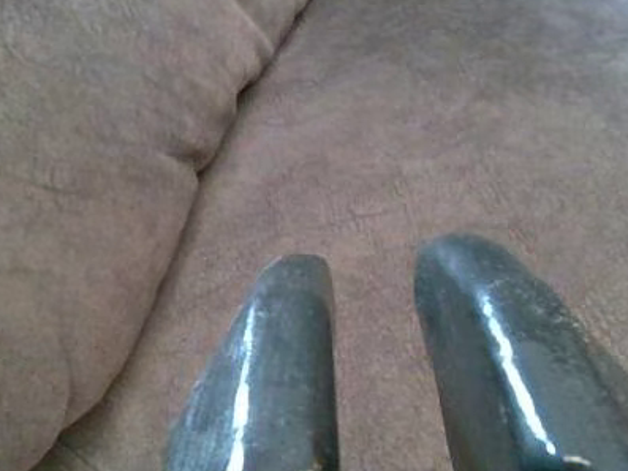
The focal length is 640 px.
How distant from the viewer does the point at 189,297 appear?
232 millimetres

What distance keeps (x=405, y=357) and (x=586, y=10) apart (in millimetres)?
219

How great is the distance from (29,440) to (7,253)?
2.15 inches

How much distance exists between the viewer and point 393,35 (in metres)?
0.330

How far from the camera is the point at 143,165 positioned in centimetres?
21.3

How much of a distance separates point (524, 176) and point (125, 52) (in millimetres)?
155

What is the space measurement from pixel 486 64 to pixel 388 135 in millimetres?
67

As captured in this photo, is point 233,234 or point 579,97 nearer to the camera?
point 233,234

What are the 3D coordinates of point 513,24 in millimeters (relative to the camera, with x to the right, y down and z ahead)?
(98, -104, 324)

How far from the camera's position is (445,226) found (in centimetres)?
24.1

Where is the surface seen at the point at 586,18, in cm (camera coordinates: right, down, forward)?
(13.4, -10.7, 32.5)

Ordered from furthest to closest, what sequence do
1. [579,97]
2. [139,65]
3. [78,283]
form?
[579,97] → [139,65] → [78,283]

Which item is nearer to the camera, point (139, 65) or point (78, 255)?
point (78, 255)

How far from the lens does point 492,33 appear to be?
1.049ft

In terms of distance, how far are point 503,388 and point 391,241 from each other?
0.176 meters

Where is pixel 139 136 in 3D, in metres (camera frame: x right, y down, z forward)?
(-0.059, -0.033, 0.213)

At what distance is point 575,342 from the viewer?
67mm

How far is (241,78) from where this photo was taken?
284 mm

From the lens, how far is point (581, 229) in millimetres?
235

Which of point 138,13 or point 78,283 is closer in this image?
point 78,283

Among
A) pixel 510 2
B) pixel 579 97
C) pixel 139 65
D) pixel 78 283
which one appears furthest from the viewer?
pixel 510 2

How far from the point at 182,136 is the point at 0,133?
0.245ft

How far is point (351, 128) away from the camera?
0.279m
